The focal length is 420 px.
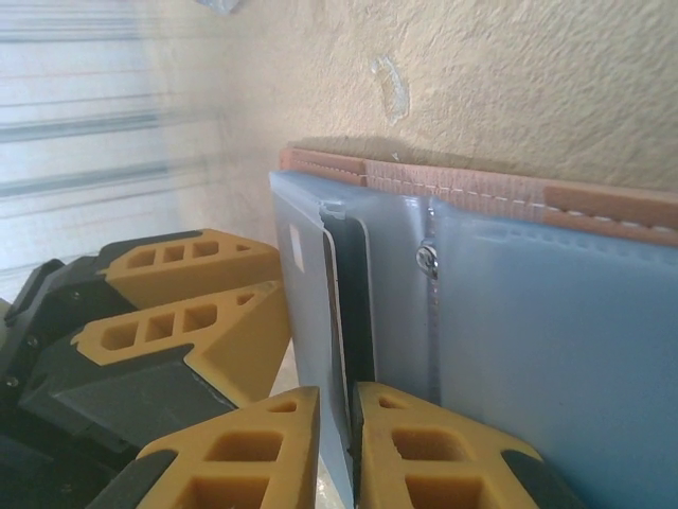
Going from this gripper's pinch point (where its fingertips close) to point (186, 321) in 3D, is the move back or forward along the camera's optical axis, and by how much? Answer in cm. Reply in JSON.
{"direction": "forward", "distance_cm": 3.2}

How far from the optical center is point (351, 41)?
0.296ft

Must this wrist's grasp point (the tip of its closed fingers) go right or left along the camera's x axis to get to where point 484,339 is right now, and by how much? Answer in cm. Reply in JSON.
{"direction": "right", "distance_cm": 2.3}

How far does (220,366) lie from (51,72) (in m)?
0.60

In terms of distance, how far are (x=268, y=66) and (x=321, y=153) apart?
4.5 cm

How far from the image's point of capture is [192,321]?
12.8 cm

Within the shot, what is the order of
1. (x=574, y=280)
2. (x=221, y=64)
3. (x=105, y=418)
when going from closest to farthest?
(x=574, y=280) < (x=105, y=418) < (x=221, y=64)

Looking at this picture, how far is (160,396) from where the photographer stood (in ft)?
0.37

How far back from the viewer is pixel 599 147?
0.05m

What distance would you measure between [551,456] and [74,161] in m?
0.67

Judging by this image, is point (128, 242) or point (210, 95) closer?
point (128, 242)

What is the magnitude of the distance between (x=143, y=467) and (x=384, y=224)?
5.8 cm

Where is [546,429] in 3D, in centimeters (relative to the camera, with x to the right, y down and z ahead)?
(3.1, 2.6, 6.1)

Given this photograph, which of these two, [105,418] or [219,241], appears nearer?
[105,418]

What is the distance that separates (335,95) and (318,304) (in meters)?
0.05

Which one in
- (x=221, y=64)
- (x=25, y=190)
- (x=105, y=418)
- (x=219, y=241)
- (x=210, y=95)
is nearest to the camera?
(x=105, y=418)

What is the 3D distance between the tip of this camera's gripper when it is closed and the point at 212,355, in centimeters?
4.0

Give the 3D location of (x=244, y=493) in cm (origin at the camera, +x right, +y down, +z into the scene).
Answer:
(-1.3, 3.5, 6.0)

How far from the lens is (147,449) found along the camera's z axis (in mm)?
65

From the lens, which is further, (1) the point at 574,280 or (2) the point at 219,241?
(2) the point at 219,241

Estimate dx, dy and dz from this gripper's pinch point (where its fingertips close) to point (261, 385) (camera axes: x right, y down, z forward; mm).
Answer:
(-24, 7, 33)

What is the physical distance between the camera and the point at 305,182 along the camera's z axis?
11.1cm

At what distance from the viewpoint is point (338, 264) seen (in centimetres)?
9.2

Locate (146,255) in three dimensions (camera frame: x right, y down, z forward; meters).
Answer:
(-0.074, 0.001, 0.161)

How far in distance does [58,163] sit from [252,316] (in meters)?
0.59

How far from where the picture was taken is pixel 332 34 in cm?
9.6

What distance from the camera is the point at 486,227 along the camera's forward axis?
64 mm
